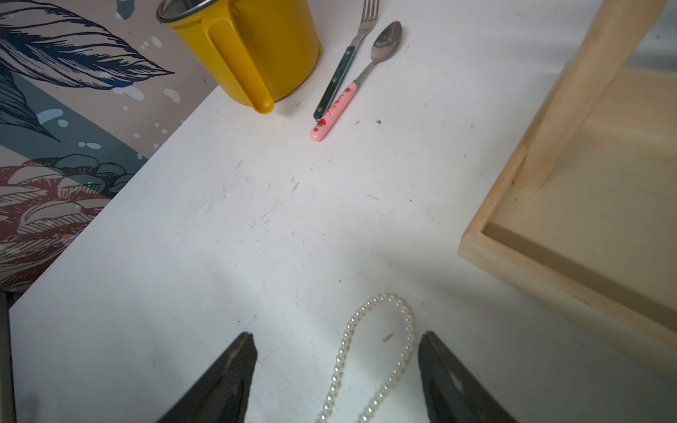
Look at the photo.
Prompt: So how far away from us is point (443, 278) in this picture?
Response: Close to 17.0 cm.

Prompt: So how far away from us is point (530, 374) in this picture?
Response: Close to 13.4 cm.

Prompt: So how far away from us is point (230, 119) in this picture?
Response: Close to 35.4 cm.

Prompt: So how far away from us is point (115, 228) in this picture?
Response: Close to 33.0 cm.

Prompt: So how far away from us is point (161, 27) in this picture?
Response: Close to 38.6 cm.

